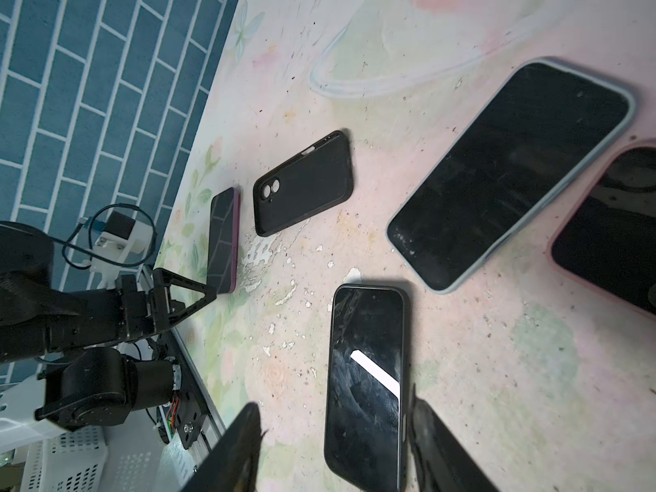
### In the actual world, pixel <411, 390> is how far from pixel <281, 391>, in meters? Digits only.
0.152

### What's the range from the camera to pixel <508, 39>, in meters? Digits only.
0.209

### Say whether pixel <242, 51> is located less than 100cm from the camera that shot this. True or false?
True

